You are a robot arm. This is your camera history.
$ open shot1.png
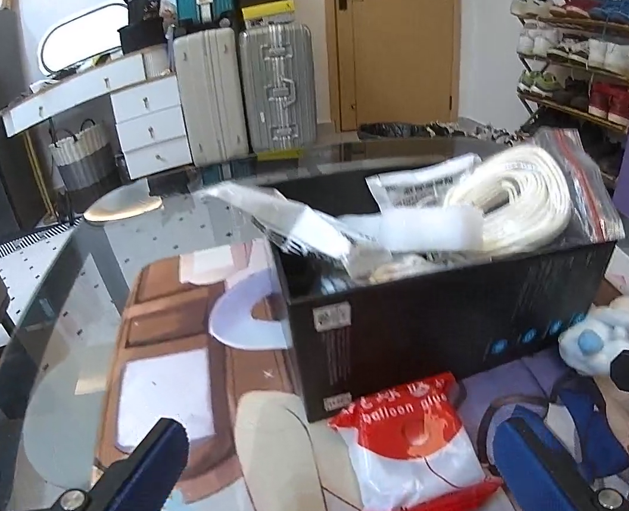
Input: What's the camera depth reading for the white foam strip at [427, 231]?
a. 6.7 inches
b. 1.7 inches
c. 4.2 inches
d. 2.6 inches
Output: a
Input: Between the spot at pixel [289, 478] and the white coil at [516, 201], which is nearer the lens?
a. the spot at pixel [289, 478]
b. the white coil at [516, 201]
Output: a
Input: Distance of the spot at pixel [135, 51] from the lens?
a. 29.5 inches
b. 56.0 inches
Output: b
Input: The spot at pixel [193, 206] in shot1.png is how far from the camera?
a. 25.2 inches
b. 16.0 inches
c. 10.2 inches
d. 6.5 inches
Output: b
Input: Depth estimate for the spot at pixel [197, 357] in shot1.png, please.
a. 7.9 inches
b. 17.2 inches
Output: a
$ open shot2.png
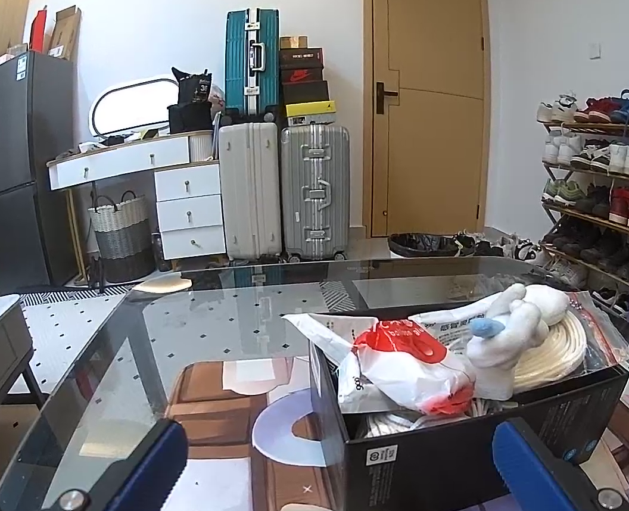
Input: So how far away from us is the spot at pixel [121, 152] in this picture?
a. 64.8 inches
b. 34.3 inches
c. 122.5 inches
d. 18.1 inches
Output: a
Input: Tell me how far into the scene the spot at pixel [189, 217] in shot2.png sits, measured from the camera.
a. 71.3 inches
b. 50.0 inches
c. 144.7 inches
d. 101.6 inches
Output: a
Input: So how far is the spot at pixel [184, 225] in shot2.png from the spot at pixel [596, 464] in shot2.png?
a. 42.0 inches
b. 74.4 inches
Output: b
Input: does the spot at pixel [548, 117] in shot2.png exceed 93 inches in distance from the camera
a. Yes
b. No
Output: b
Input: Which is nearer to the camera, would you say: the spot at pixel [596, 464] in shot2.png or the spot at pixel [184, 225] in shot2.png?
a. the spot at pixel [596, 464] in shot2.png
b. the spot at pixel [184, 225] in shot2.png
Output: a
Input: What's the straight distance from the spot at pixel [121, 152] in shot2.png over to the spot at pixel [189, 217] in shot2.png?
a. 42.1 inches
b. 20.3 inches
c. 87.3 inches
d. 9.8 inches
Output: b
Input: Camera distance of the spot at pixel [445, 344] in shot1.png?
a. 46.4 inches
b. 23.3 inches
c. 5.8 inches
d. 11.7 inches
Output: c
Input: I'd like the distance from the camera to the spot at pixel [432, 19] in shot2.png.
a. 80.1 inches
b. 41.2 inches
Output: a
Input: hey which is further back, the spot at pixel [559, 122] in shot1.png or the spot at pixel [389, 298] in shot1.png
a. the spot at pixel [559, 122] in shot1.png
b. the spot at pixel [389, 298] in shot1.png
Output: a
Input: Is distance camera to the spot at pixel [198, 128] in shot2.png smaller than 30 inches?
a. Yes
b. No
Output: b
